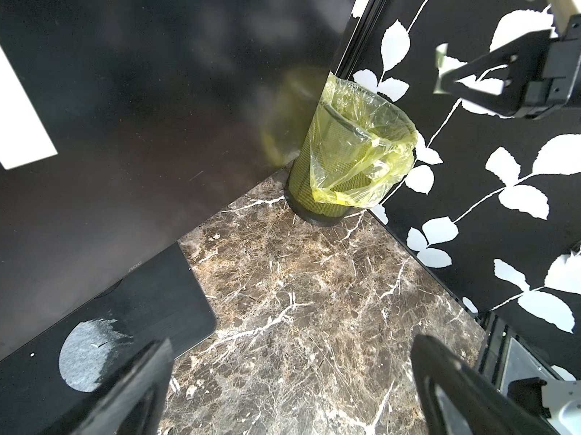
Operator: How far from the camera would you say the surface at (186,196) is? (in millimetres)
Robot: 250 millimetres
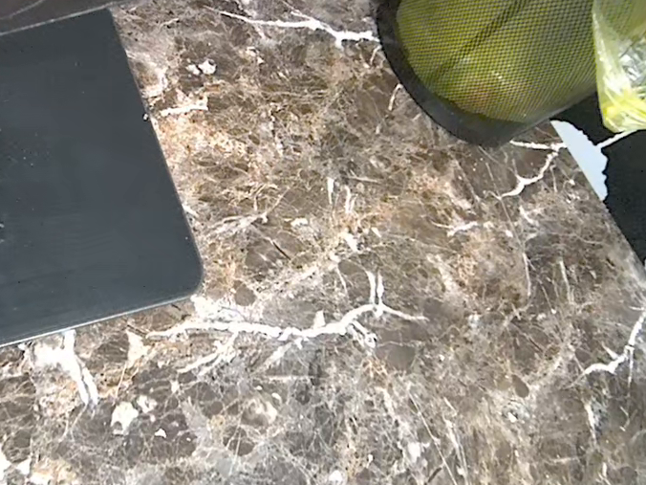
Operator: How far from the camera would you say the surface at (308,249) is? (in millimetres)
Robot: 461 millimetres
